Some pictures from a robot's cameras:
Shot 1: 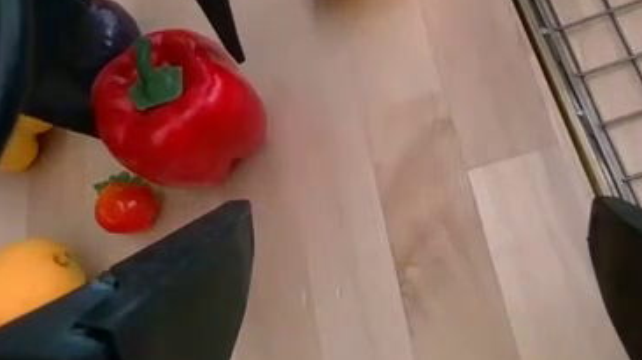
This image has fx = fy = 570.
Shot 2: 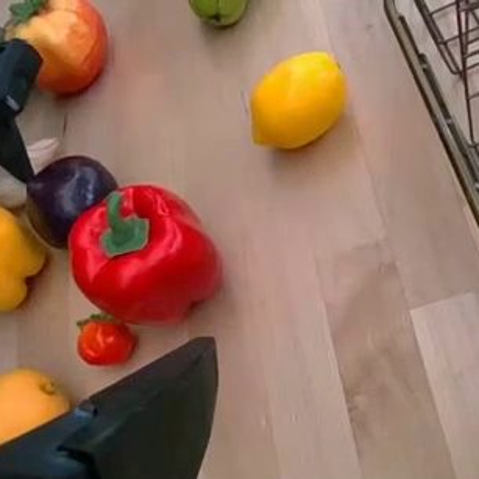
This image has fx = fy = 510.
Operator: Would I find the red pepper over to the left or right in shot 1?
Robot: left
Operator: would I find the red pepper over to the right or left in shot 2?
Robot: left
